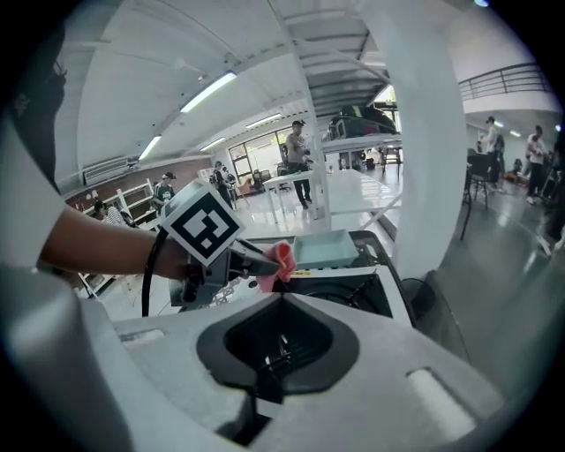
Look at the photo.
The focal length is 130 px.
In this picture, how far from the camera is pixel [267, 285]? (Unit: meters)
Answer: 0.232 meters.
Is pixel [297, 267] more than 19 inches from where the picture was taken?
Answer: Nope.
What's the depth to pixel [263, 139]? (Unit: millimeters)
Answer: 4455 millimeters.
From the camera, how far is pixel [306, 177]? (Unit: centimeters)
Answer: 202.9 centimeters.
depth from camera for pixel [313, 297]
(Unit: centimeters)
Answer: 21.8 centimeters.
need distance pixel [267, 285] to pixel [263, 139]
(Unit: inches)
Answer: 216.2 inches.
